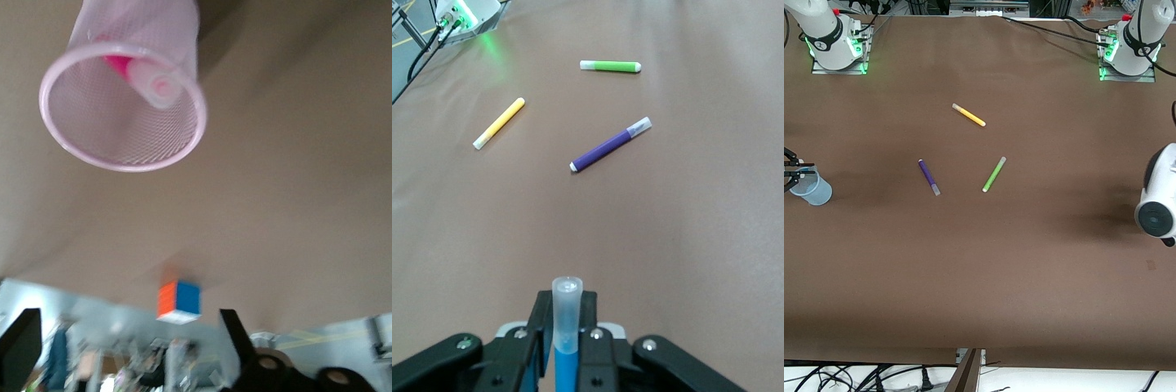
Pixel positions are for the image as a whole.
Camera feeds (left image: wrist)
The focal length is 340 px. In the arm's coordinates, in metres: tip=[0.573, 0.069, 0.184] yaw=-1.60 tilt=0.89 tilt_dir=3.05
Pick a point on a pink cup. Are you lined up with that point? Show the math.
Pink cup: pixel (125, 91)
Where the gripper would land, going straight down: (147, 156)
Offset right in the image ~ -0.019 m
Offset up in the image ~ 0.012 m
Image right, in the arm's axes = (cos(yaw), sin(yaw)) = (cos(-1.60), sin(-1.60)) = (-0.029, -1.000)
Image up, in the arm's axes = (-sin(yaw), cos(yaw)) = (1.000, -0.029)
Move = offset right * image right + offset up * image up = -0.019 * (-0.029, -1.000) + 0.012 * (1.000, -0.029) = (0.013, 0.019) m
Target = tip + move = (0.573, 0.069) + (0.013, 0.019) = (0.586, 0.088) m
Length of the move = sqrt(0.013**2 + 0.019**2) = 0.023 m
Lined up (within 0.02 m)? 0.023 >= 0.02, so no
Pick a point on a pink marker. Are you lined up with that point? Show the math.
Pink marker: pixel (145, 79)
Where the gripper would land, going straight down: (147, 156)
Offset right in the image ~ -0.002 m
Offset up in the image ~ 0.041 m
Image right, in the arm's axes = (cos(yaw), sin(yaw)) = (cos(-1.60), sin(-1.60)) = (-0.029, -1.000)
Image up, in the arm's axes = (-sin(yaw), cos(yaw)) = (1.000, -0.029)
Move = offset right * image right + offset up * image up = -0.002 * (-0.029, -1.000) + 0.041 * (1.000, -0.029) = (0.041, 0.001) m
Target = tip + move = (0.573, 0.069) + (0.041, 0.001) = (0.614, 0.070) m
Length of the move = sqrt(0.041**2 + 0.001**2) = 0.041 m
Lined up (within 0.02 m)? 0.041 >= 0.02, so no
